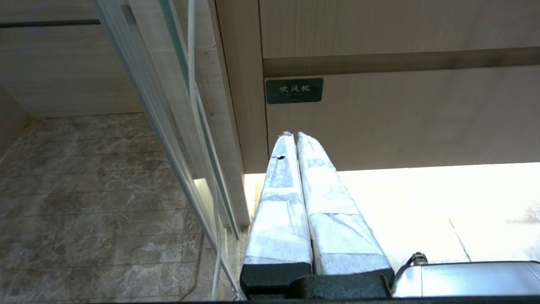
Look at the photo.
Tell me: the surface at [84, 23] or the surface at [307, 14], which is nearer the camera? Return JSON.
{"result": "surface at [307, 14]"}
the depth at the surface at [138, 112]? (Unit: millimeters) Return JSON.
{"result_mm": 1118}
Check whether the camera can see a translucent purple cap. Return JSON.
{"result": false}
